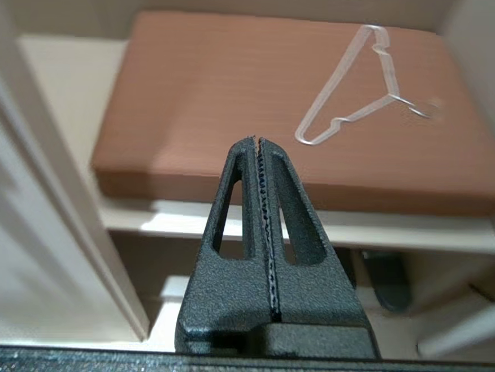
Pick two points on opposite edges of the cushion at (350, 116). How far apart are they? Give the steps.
Actual size ≈ 67.4 cm
Opposite edges: (109, 102), (484, 124)
Size in the image = sqrt((484 - 109)^2 + (124 - 102)^2) = 376 px
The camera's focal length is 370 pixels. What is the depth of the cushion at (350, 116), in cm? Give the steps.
Distance = focal length * actual size / size in the image = 370 * 67.4 / 376 = 66.3 cm
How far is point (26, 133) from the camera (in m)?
0.291
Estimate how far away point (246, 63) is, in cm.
72.2
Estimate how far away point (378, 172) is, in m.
0.583
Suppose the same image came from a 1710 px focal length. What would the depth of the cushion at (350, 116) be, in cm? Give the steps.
Distance = focal length * actual size / size in the image = 1710 * 67.4 / 376 = 306.5 cm
